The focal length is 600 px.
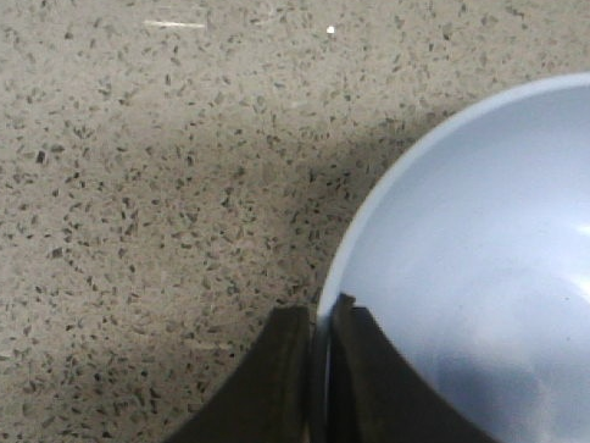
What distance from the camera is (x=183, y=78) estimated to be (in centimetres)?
18.1

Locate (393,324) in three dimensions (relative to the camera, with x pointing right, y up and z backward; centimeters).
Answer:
(2.6, -2.7, -15.6)

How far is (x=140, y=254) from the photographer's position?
0.563ft

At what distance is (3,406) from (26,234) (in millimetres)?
46

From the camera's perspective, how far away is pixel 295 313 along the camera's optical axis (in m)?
0.12

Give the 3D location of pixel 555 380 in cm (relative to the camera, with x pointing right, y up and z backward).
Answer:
(7.2, -4.4, -16.5)

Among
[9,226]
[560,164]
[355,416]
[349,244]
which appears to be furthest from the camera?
[9,226]

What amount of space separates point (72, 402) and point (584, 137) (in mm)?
149

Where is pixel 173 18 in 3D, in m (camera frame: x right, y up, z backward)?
(-0.037, 0.062, -0.185)

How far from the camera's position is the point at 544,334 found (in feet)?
0.55

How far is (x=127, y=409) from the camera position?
164 millimetres

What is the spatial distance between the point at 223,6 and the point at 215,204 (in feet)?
0.20

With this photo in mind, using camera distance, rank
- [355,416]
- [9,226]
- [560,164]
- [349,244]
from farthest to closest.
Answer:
1. [9,226]
2. [560,164]
3. [349,244]
4. [355,416]

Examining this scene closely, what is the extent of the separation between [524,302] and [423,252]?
0.04 meters

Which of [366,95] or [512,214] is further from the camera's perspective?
[366,95]

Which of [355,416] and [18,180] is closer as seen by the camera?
[355,416]

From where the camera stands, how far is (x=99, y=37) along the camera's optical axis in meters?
0.18

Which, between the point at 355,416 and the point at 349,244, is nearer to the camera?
the point at 355,416

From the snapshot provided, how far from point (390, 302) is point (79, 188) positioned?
0.307 ft

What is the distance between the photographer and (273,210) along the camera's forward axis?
0.17 meters

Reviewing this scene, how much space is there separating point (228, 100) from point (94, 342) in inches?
3.09

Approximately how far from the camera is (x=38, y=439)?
6.40 inches

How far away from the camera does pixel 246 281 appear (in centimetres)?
17.1
